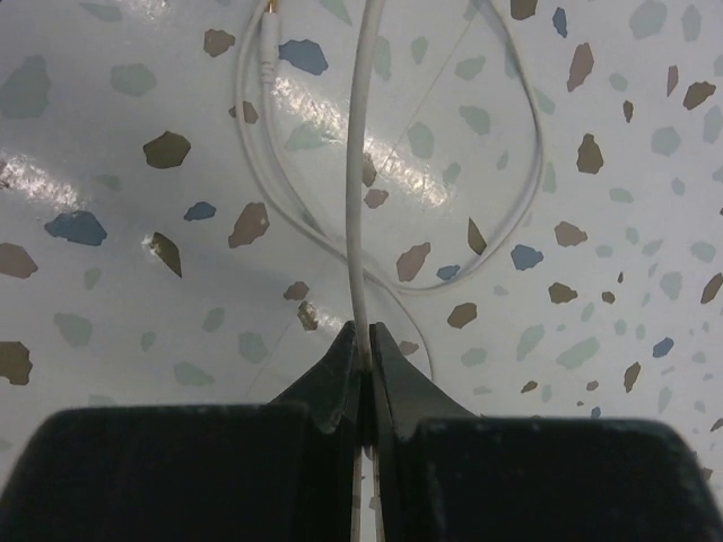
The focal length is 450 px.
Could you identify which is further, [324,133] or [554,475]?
[324,133]

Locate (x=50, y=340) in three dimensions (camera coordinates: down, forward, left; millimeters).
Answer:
(24, 165, 120)

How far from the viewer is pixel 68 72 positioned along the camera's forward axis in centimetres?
14.5

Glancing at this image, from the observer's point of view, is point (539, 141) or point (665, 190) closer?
point (539, 141)

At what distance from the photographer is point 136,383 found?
0.587 feet

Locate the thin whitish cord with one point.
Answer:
[359, 169]

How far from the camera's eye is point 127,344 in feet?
0.570

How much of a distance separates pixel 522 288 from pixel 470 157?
0.072m

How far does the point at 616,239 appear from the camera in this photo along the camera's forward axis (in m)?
0.231

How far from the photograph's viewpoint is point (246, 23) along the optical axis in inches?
6.12

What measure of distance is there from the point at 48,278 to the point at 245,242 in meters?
0.071

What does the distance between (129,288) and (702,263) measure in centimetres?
29.7

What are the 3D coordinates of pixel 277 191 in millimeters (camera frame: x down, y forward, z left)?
(-34, 175, 37)

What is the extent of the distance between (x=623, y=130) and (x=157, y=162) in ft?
0.685

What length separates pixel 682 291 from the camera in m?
0.256

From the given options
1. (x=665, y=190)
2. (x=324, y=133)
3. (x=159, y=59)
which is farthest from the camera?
(x=665, y=190)

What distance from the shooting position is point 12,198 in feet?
0.491

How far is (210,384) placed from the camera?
7.41 inches
